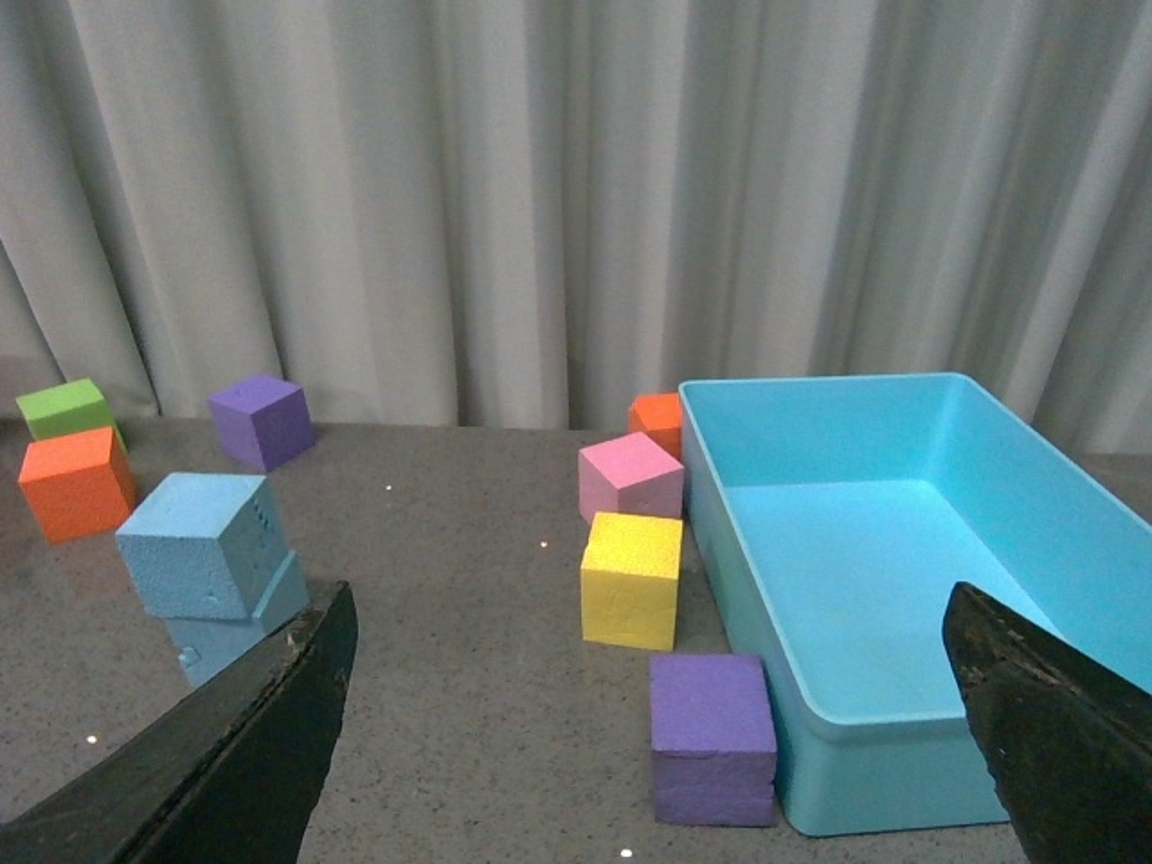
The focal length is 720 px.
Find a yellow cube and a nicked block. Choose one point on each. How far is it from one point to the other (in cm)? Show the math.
Yellow cube: at (630, 567), depth ≈ 42.9 cm
Nicked block: at (713, 737), depth ≈ 33.2 cm
Gap in the image plane ≈ 6.9 cm
Depth gap = 42.9 - 33.2 = 9.7 cm
Straight-line distance = √(gap in the image plane² + depth gap²) = √(6.9² + 9.7²) = 11.9 cm
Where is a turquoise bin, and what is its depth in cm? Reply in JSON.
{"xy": [850, 495], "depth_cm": 59.9}
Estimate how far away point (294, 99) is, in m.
0.577
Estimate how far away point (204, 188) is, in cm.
59.4
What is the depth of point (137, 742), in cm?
6.9
